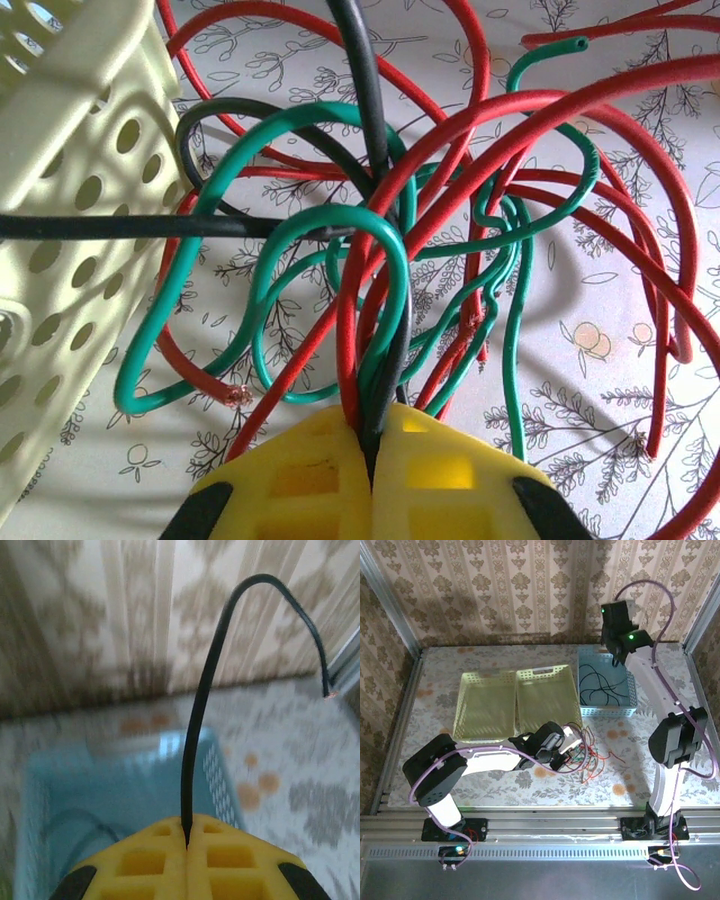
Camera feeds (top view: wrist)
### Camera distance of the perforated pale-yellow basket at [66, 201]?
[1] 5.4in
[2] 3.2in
2

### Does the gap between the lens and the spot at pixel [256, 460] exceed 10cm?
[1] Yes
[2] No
2

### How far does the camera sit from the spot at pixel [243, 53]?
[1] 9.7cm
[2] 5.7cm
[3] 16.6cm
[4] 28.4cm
3

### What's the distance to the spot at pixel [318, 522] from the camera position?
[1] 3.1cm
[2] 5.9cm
2

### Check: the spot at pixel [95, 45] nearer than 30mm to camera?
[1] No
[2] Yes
1

